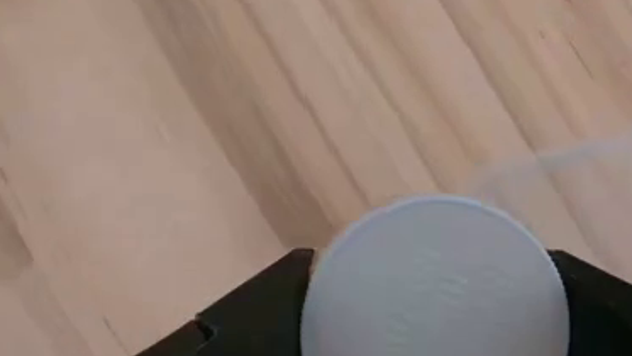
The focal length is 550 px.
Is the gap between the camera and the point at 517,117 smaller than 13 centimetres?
Nope
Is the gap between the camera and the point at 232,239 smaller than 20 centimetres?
Nope
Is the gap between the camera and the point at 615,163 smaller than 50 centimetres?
Yep
